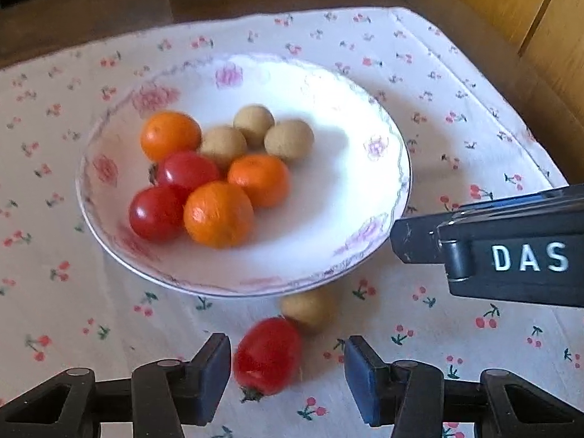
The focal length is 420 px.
(1) Across, is the loose tomato near 267,357 bigger than 1 cm?
A) Yes
B) No
Solution: A)
(2) Tell me the distance between the loose longan near 310,308 and the loose tomato near 267,357.
A) 2.2 cm
B) 3.3 cm
C) 1.4 cm
Solution: B)
(3) Guess how far the white flowered plate near 348,184 is from the lens.
A) 24.8 cm
B) 39.5 cm
C) 63.0 cm
D) 100.5 cm
Solution: A)
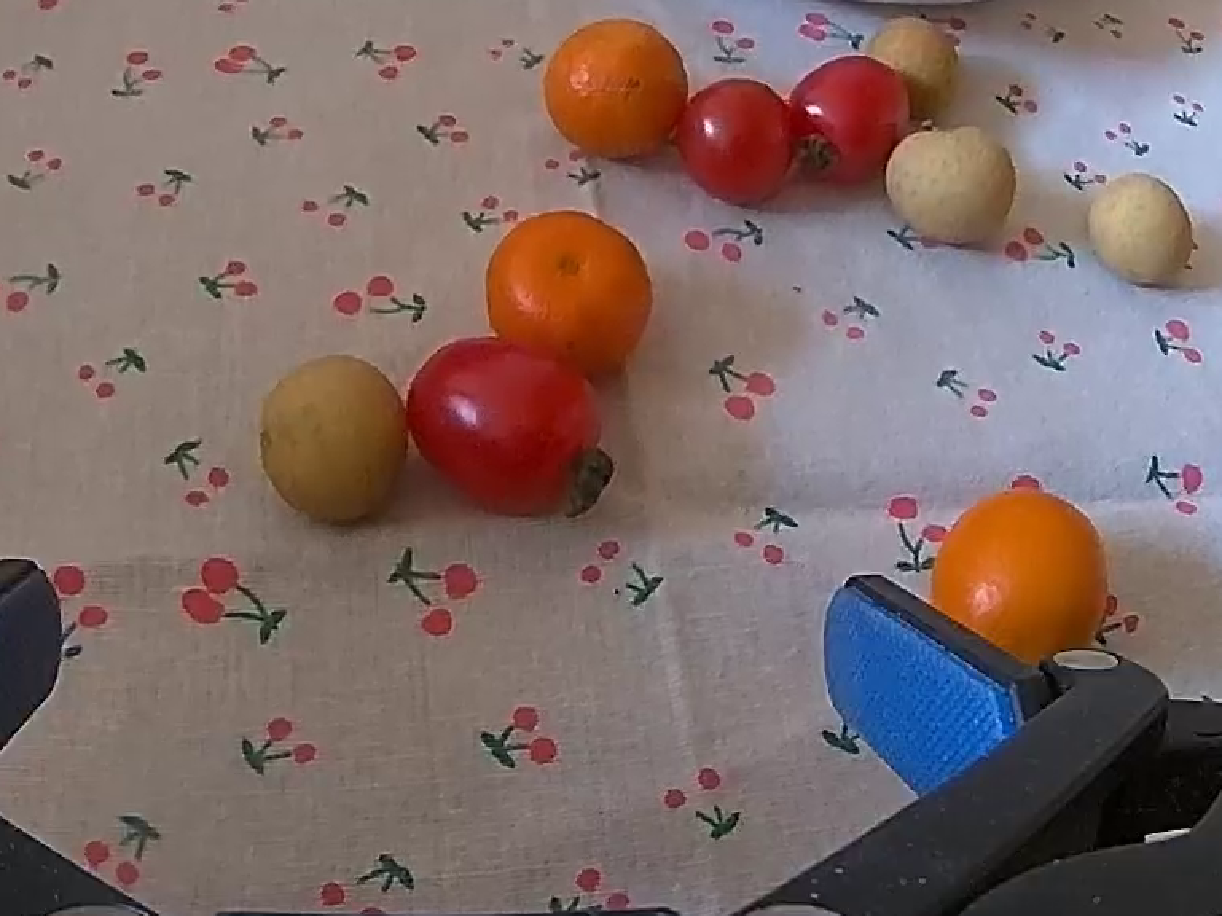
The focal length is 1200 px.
(4) Across, is the longan near 333,438 bigger than 7 cm?
A) Yes
B) No
Solution: B)
(5) Tell me the distance between the longan near 333,438 and the orange near 1020,569.
A) 12.5 cm
B) 23.9 cm
Solution: A)
(6) Guess how far the orange near 1020,569 is from the lens.
A) 18.7 cm
B) 33.7 cm
C) 109.3 cm
D) 60.6 cm
Solution: A)
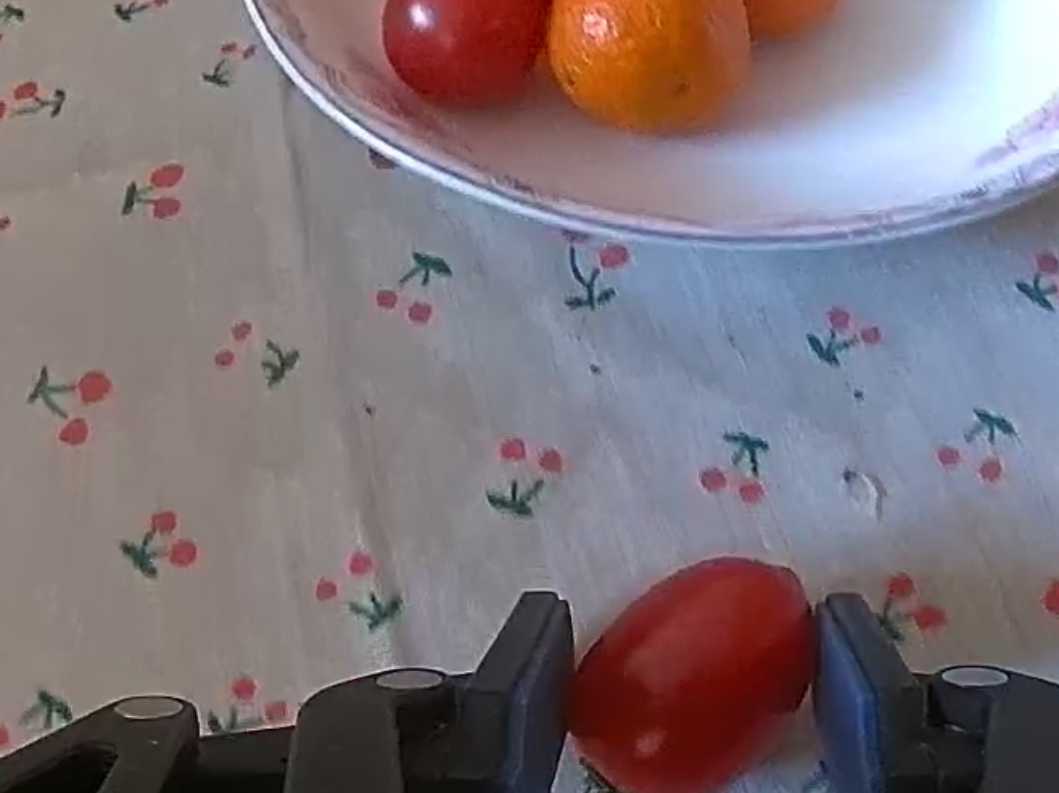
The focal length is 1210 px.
(7) Across, is the oblong glossy red cherry tomato near 686,679 bigger than 2 cm?
A) Yes
B) No
Solution: A)
(8) Guess how far the oblong glossy red cherry tomato near 686,679 is from the lens.
A) 14.3 cm
B) 31.1 cm
C) 68.0 cm
D) 6.5 cm
Solution: A)
